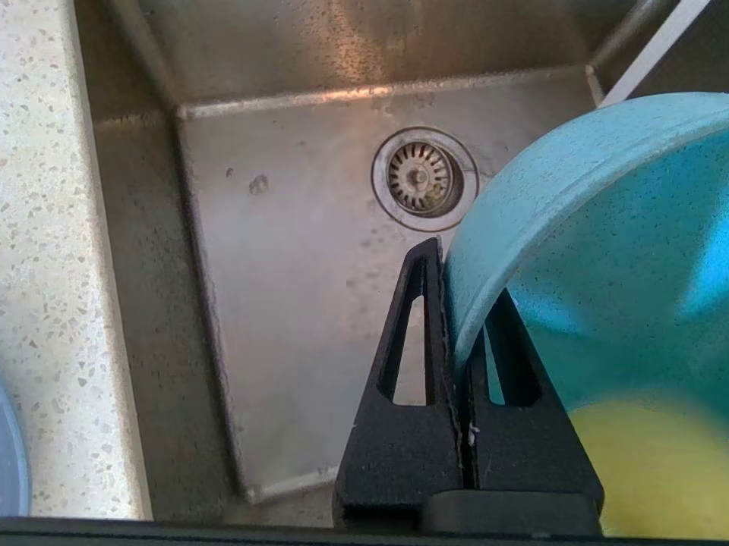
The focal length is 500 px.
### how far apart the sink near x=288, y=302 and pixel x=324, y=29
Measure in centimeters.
Roughly 23.0 centimeters.

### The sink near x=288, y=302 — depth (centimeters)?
Roughly 45.9 centimeters.

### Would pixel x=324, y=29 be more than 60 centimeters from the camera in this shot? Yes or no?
No.

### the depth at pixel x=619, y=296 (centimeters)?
Roughly 16.3 centimeters.

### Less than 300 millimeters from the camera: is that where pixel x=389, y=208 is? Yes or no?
No.

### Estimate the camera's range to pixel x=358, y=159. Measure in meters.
Roughly 0.486 meters.

